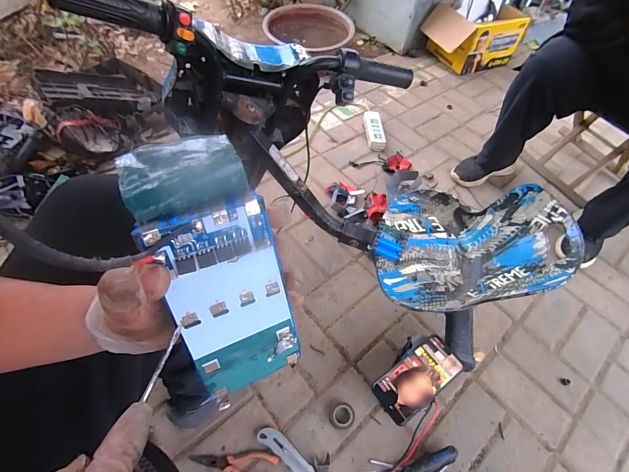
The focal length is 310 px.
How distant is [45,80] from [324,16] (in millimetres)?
1149

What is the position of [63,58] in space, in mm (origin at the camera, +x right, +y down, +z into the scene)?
(-991, -702, 1328)

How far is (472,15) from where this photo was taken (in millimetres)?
1391

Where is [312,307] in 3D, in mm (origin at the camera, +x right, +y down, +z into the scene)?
(-1, 178, 767)

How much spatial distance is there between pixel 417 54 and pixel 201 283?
170.4 centimetres

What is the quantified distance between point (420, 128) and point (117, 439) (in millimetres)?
1261

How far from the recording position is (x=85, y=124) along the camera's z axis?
3.463ft

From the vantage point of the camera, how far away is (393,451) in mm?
590

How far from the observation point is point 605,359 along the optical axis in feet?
2.252

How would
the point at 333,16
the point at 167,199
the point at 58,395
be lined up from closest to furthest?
the point at 167,199 < the point at 58,395 < the point at 333,16

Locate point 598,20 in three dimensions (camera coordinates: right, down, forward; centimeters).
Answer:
(58.7, -44.3, 60.9)

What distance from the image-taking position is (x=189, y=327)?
7.96 inches

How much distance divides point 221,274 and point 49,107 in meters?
1.163

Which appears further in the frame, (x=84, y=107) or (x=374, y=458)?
(x=84, y=107)

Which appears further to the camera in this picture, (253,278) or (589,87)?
(589,87)

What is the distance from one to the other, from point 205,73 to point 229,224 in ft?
1.399

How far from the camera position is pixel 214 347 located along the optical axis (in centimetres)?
21.3

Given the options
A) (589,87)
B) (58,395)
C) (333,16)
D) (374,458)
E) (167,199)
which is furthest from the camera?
(333,16)

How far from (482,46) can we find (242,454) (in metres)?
1.680

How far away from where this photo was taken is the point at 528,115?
787 mm

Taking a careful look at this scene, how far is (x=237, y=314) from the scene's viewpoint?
0.699 ft

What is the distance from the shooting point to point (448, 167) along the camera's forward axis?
1073 mm

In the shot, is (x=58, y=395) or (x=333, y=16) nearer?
(x=58, y=395)
